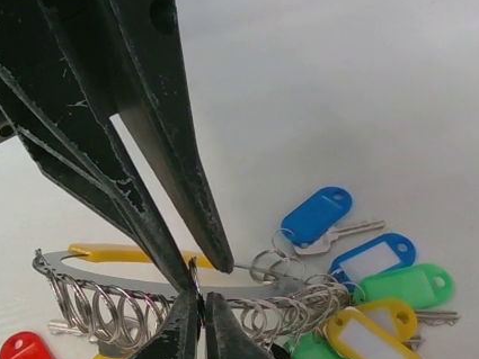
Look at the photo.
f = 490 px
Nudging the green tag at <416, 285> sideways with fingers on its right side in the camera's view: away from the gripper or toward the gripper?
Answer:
Toward the gripper
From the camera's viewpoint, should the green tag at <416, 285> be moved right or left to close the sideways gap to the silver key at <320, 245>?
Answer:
Left
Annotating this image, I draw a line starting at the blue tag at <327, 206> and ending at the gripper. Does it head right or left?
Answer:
Left
